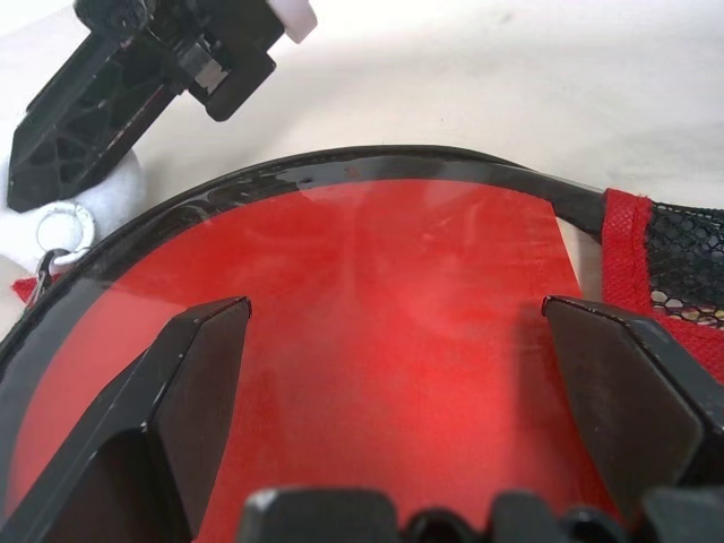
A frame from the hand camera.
<question>Compared with the surface at (84,136), is the surface at (423,370) closer to the camera? True or false?</question>
<answer>true</answer>
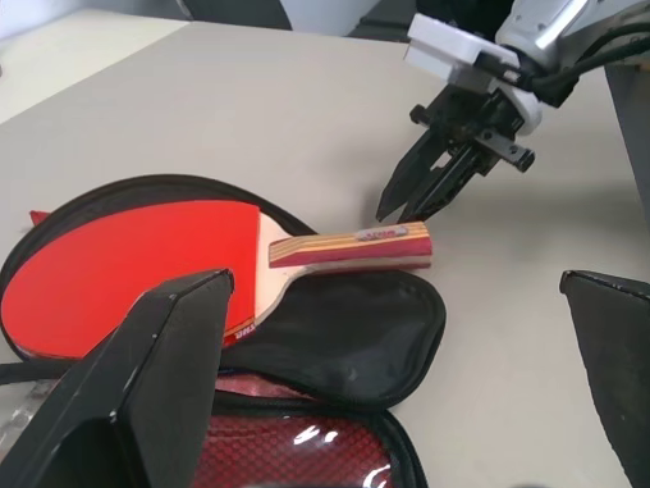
<question>Compared with the surface at (479,40), is the surface at (170,374) closer to the camera? True or false?</question>
<answer>true</answer>
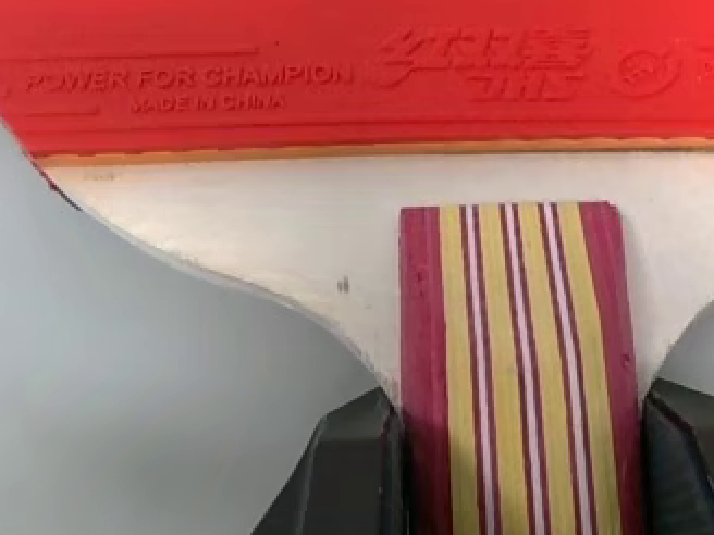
<question>Compared with the surface at (386,512), is the surface at (619,198) closer to the camera? True or false?</question>
<answer>false</answer>
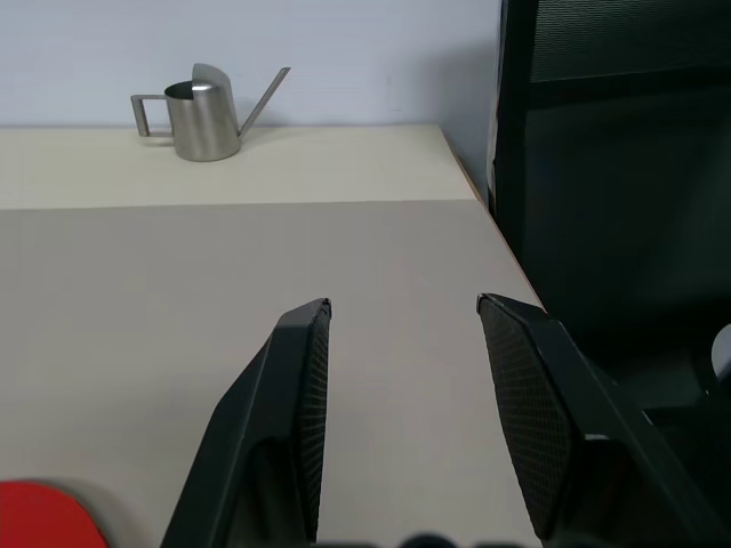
<question>Compared with the surface at (283,323), is the surface at (500,185) closer to the camera? True or false?</question>
<answer>false</answer>
